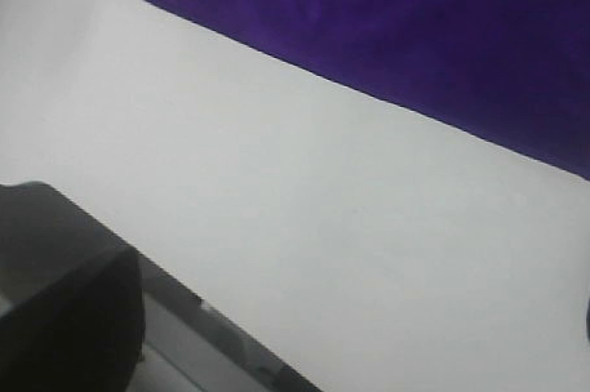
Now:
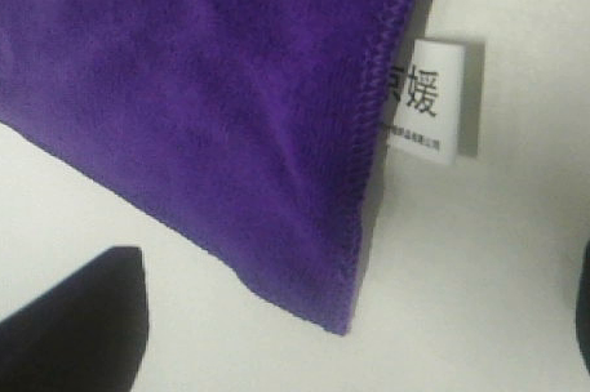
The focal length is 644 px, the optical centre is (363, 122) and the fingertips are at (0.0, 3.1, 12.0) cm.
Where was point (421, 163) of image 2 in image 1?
out of view
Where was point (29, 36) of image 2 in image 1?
[342, 1]
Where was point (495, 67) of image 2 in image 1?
out of view
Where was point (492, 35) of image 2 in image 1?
out of view
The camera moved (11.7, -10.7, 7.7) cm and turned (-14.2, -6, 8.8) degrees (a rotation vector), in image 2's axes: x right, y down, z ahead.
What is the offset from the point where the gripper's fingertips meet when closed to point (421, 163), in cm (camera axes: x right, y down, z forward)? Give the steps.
Match in image 1: out of view, so can't triangulate
Depth ≈ 13.8 cm
Right of the camera = (x − centre x) × depth / focal length = (421 − 363) × 13.8 / 644 = 1.2 cm
Down from the camera = (y − centre y) × depth / focal length = (163 − 122) × 13.8 / 644 = 0.9 cm
From the fingertips = (right, down, depth) − fingertips = (1.2, 0.9, 13.8) − (0.0, 3.1, 12.0) = (1.2, -2.2, 1.8) cm
Would the fingertips close on that exact spot? no
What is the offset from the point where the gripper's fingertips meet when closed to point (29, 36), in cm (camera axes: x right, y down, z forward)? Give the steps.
Match in image 1: (342, 1)
Lens distortion: small
With the camera's turn undone = (342, 1) rotated by (14.2, 6, -8.8) degrees = (378, -176)
Parallax in x = 378 − 29 = 349 px
Pixels from centre = 378 − 363 = 15 px
Depth = (focal length × move right − pixels from centre × move ahead) / parallax = (644 × 11.7 − 15 × 7.7) / 349 = (7534.8 − 115.5) / 349 = 7419.3 / 349 = 21.3 cm
Right of the camera = (x − centre x) × depth / focal length = (29 − 363) × 21.3 / 644 = -11.0 cm
Down from the camera = (y − centre y) × depth / focal length = (36 − 122) × 21.3 / 644 = -2.8 cm
From the fingertips = (right, down, depth) − fingertips = (-11.0, -2.8, 21.3) − (0.0, 3.1, 12.0) = (-11.0, -5.9, 9.3) cm
Would the fingertips close on that exact spot? no
